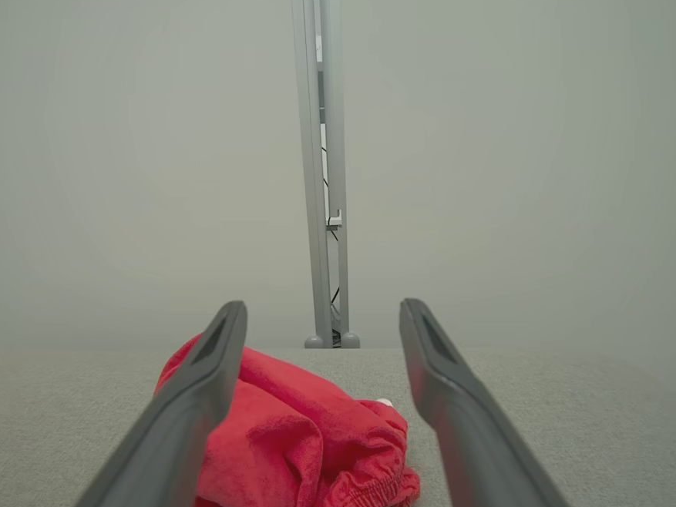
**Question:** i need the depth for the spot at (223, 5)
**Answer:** 0.605 meters

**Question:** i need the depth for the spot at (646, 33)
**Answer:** 0.616 meters

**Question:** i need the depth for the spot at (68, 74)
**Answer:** 0.625 meters

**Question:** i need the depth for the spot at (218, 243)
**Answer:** 0.723 meters

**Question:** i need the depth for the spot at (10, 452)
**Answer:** 0.302 meters

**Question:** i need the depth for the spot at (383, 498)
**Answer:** 0.226 meters

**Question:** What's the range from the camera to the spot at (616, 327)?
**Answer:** 0.775 meters

